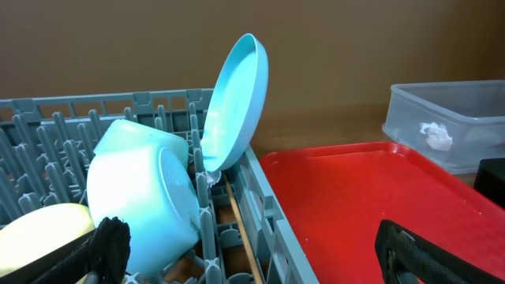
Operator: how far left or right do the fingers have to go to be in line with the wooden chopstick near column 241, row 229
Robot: About 13 mm to the left.
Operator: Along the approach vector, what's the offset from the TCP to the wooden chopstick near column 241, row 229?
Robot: I'd say 148 mm.
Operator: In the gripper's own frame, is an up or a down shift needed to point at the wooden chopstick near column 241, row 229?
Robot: It's down in the gripper's frame.
